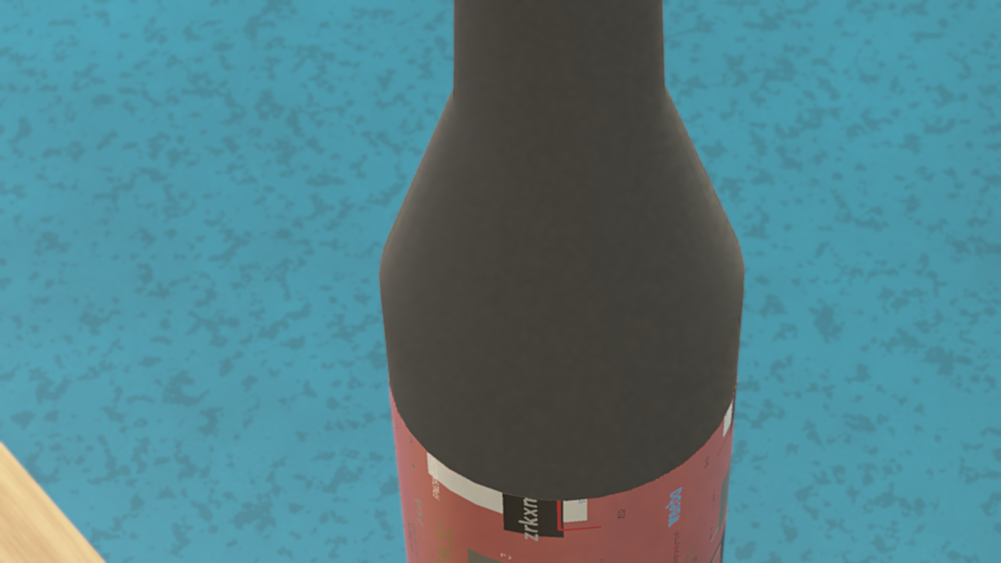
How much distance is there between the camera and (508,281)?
33.2cm

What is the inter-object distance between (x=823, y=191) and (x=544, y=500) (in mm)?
226

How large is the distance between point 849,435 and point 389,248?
0.187m

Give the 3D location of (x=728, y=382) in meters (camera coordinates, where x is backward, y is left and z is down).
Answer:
(-0.363, -0.038, 0.017)

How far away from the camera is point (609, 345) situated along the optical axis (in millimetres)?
336

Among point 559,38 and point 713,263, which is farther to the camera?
point 713,263

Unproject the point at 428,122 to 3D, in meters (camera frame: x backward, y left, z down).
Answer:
(-0.585, 0.019, -0.042)

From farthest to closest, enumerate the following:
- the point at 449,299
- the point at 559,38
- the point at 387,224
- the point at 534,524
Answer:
the point at 387,224
the point at 534,524
the point at 449,299
the point at 559,38

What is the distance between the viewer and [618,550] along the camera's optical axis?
0.371 metres

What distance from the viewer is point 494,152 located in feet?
1.061

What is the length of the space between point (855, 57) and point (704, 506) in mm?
247

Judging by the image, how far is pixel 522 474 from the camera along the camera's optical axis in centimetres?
35.4

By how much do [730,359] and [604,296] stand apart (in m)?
0.036

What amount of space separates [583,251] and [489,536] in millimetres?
65

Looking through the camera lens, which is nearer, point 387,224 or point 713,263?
point 713,263

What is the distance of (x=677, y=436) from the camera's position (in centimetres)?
35.6

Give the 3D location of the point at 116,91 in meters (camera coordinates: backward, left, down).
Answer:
(-0.596, 0.104, -0.052)

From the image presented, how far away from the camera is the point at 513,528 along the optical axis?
36.6 cm

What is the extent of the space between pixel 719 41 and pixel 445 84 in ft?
0.251

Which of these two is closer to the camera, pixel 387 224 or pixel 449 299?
pixel 449 299

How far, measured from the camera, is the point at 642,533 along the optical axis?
370mm

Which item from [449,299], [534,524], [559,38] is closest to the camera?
[559,38]

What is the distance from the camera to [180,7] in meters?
0.619
